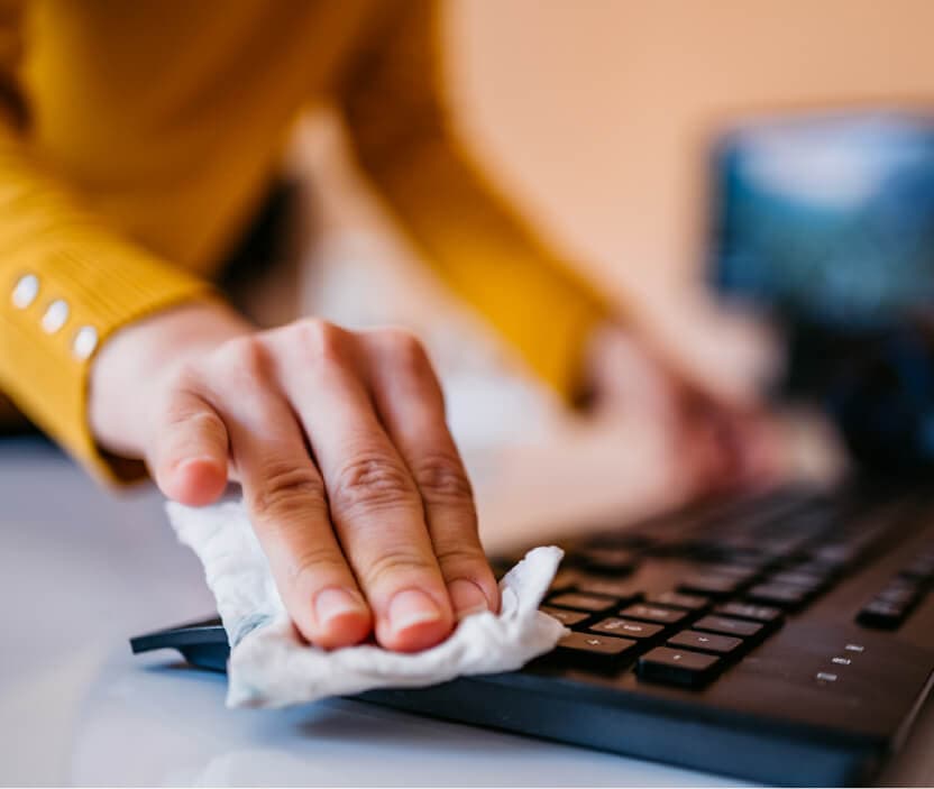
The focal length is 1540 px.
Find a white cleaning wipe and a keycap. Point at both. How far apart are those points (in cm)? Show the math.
White cleaning wipe: pixel (351, 667), depth ≈ 35.8 cm
Keycap: pixel (595, 650), depth ≈ 37.8 cm
Offset in the image plane ≈ 5.8 cm
Depth offset = 37.8 - 35.8 = 2.0 cm
Total distance = √(offset in the image plane² + depth offset²) = √(5.8² + 2.0²) = 6.1 cm
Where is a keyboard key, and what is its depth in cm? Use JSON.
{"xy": [678, 667], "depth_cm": 36.7}
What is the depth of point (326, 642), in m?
0.370
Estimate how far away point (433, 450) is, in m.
0.440
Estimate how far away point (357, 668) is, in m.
0.358
